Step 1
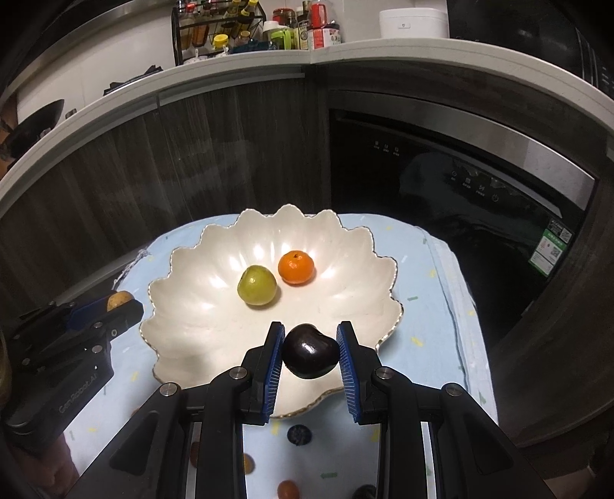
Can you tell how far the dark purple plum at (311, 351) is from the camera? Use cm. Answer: 10.4
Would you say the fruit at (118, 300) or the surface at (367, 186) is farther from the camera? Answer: surface at (367, 186)
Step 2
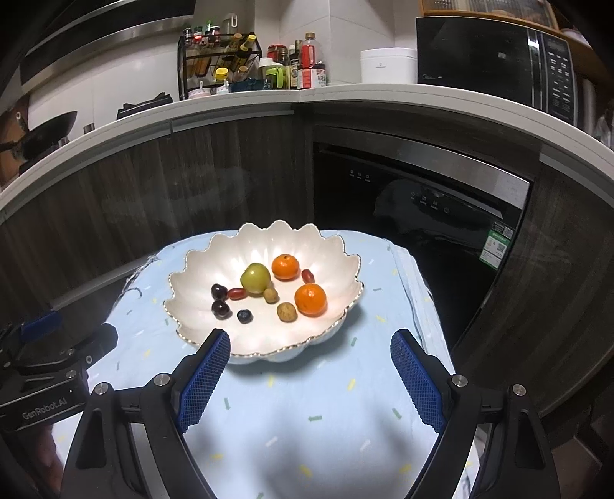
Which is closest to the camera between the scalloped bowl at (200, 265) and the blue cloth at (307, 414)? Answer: blue cloth
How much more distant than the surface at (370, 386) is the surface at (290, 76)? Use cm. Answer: 40.9
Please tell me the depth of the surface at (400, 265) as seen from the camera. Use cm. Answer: 41.1
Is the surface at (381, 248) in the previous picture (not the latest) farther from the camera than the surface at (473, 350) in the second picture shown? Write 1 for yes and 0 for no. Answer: 0
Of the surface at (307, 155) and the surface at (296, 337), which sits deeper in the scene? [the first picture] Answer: surface at (307, 155)
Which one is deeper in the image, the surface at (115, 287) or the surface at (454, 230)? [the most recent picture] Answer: surface at (115, 287)
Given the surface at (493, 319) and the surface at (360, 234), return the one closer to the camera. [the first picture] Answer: surface at (360, 234)
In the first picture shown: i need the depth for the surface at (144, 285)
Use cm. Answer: 33.2
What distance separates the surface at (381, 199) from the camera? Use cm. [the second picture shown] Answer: 52.9
